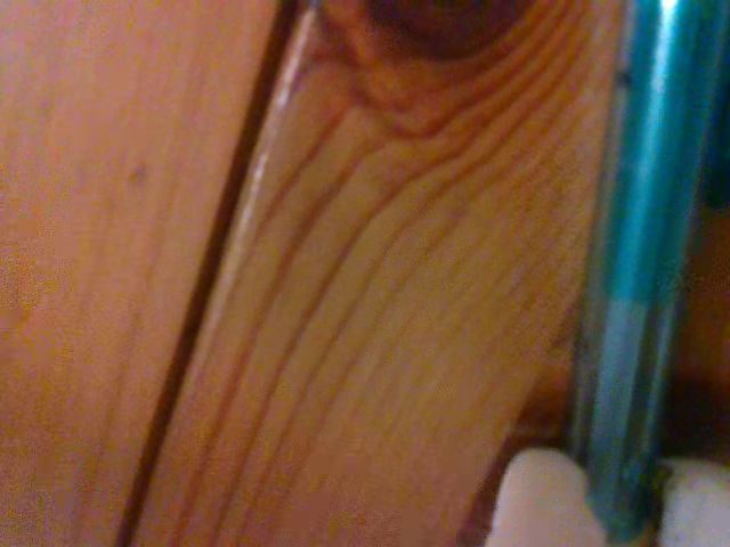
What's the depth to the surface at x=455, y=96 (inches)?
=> roughly 2.2 in
